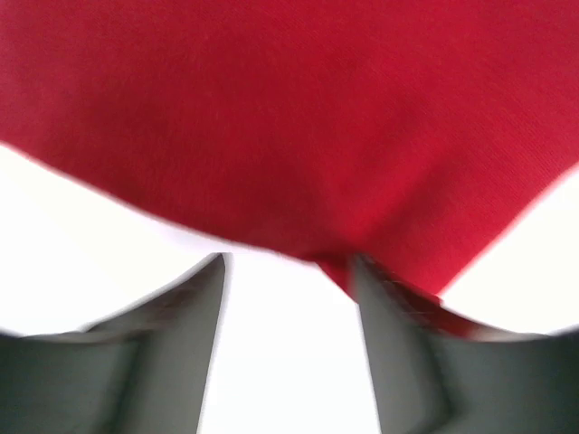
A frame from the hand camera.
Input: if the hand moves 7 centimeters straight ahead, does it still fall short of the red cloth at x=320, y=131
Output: No.
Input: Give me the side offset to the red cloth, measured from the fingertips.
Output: Right: 1.3 centimeters.
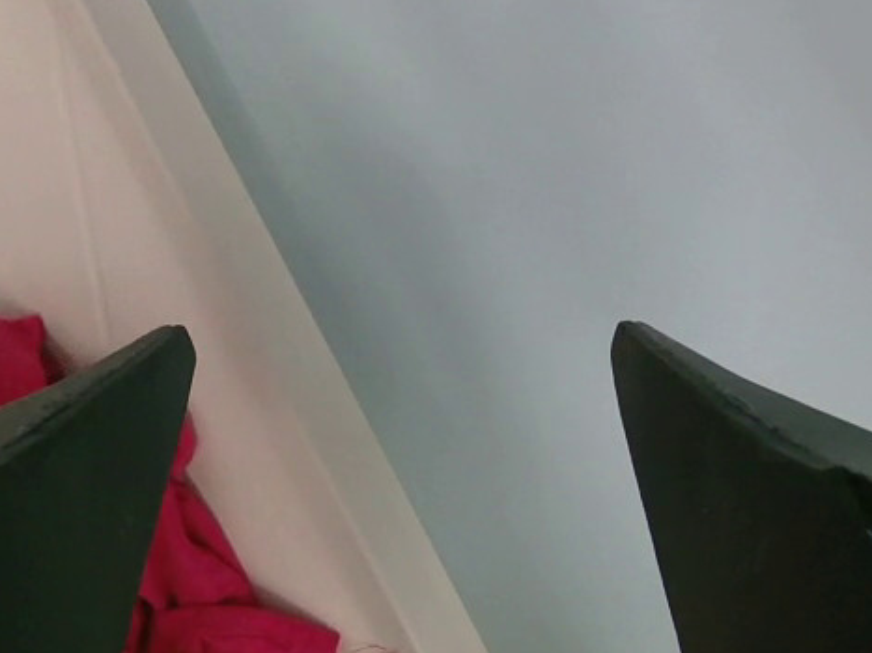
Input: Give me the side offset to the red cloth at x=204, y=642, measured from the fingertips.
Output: Left: 7.3 centimeters.
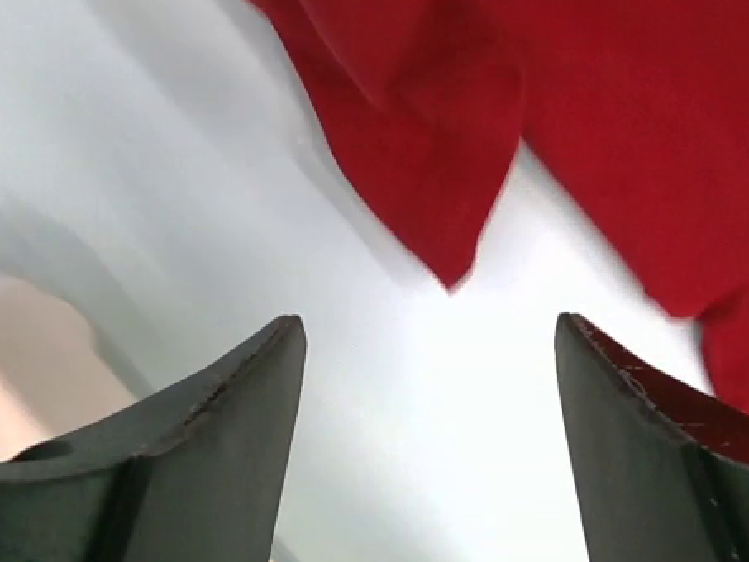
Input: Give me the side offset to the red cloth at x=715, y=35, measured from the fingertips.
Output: Right: 8.7 centimeters.
